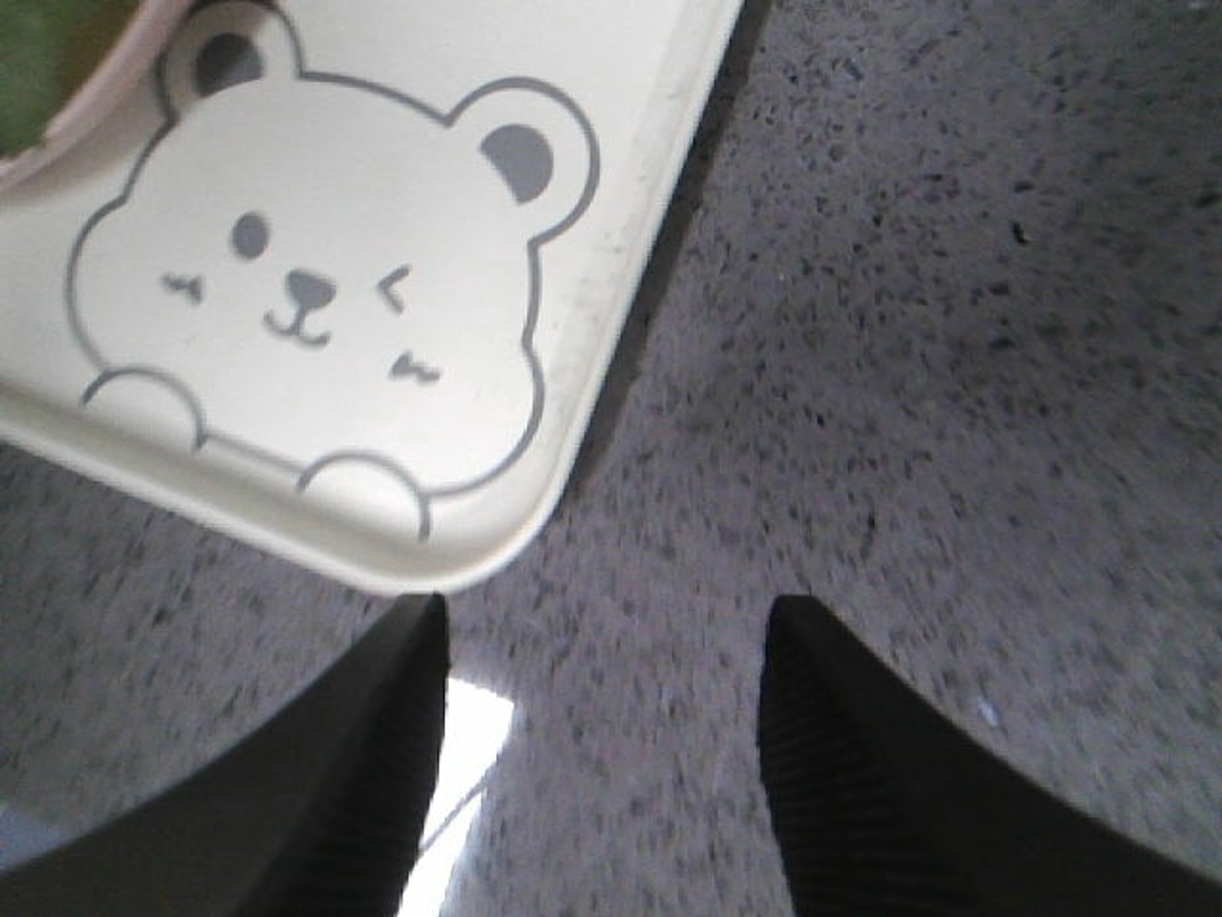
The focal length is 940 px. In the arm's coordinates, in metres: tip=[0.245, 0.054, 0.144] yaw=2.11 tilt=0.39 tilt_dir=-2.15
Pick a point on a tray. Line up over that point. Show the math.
Tray: pixel (316, 300)
Spot straight below the gripper: (668, 565)
Offset right in the picture ≈ -0.078 m
Offset up in the picture ≈ 0.053 m
Picture right, in the arm's axes = (cos(yaw), sin(yaw)) = (cos(2.11), sin(2.11)) = (-0.513, 0.858)
Picture up, in the arm's axes = (-sin(yaw), cos(yaw)) = (-0.858, -0.513)
Move = offset right * picture right + offset up * picture up = -0.078 * (-0.513, 0.858) + 0.053 * (-0.858, -0.513) = (-0.005, -0.094) m
Target = tip + move = (0.245, 0.054) + (-0.005, -0.094) = (0.240, -0.040) m
Length of the move = sqrt((-0.005)^2 + (-0.094)^2) = 0.094 m
Already lined up (within 0.02 m)? 0.094 >= 0.02, so no
